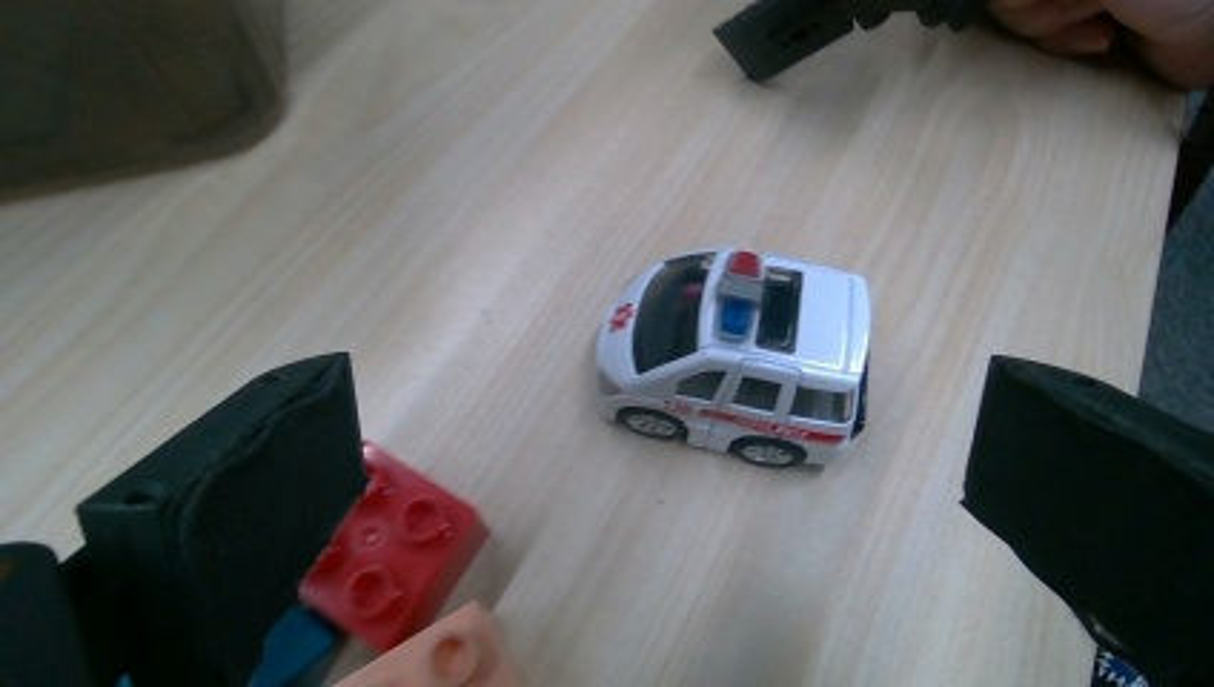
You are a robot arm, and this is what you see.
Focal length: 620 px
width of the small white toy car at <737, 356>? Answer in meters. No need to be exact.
0.06 meters or so.

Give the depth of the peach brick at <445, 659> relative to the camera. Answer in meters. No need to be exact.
0.12 meters, roughly.

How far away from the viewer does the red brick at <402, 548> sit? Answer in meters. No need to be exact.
That's 0.13 meters.

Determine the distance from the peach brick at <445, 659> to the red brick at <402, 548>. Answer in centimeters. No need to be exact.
~2 centimeters

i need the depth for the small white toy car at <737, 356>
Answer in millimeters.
Around 127 millimeters.

